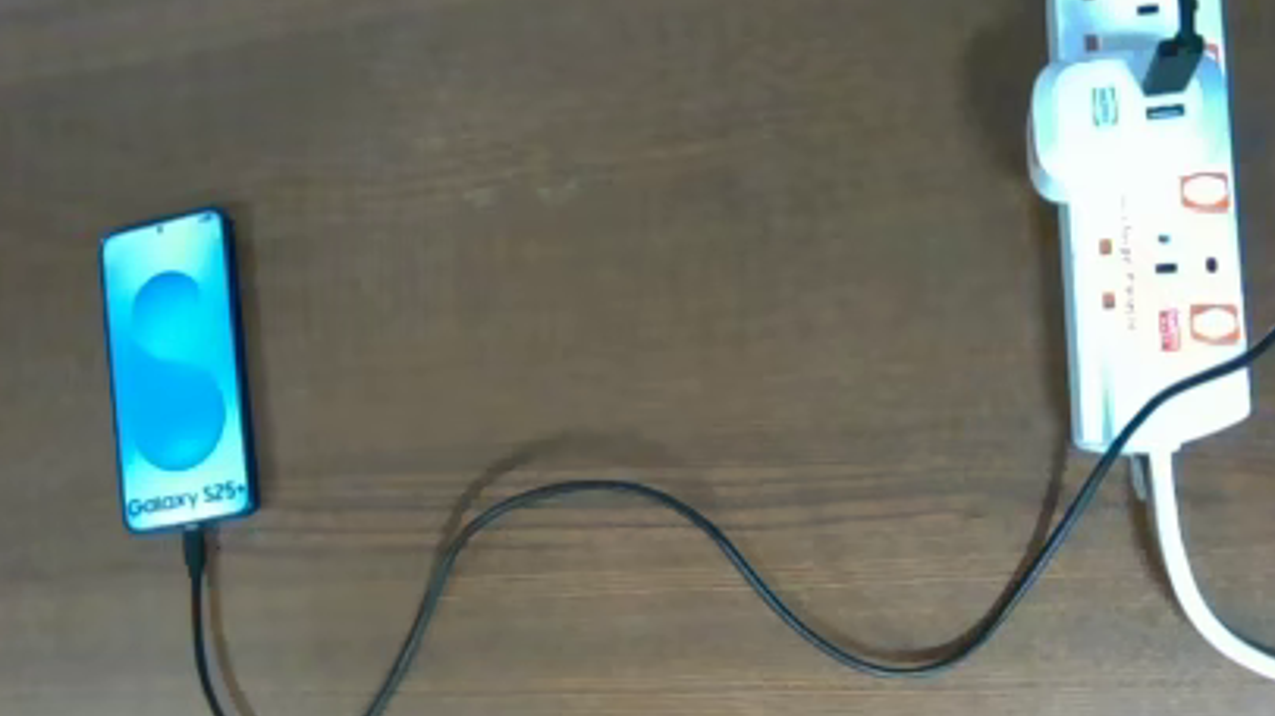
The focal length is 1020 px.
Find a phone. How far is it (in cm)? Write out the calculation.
Location: (171, 265)
Opposite edges: (162, 222), (192, 522)
Size in the image = sqrt((192 - 162)^2 + (522 - 222)^2) = 301 px
Actual size: about 15.7 cm
Distance = focal length * actual size / size in the image = 1020 * 15.7 / 301 = 53.2 cm
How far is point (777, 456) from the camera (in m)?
0.461
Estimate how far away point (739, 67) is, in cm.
47.8
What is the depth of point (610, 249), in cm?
48.4
